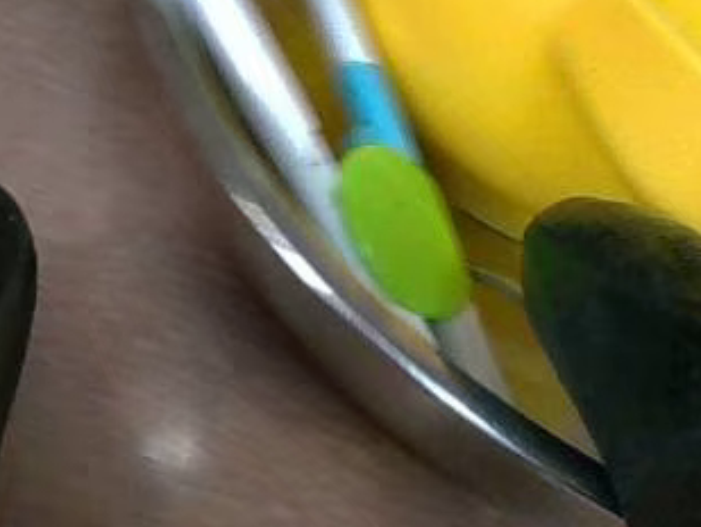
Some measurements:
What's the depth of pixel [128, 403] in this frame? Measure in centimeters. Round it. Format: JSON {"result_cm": 12}
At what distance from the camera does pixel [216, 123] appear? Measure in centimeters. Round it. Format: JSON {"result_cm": 11}
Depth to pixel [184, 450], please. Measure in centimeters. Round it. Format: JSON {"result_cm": 11}
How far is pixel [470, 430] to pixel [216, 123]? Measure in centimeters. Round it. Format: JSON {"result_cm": 5}
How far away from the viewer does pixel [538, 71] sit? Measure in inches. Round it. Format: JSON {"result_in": 5}
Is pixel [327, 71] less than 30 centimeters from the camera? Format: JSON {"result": true}
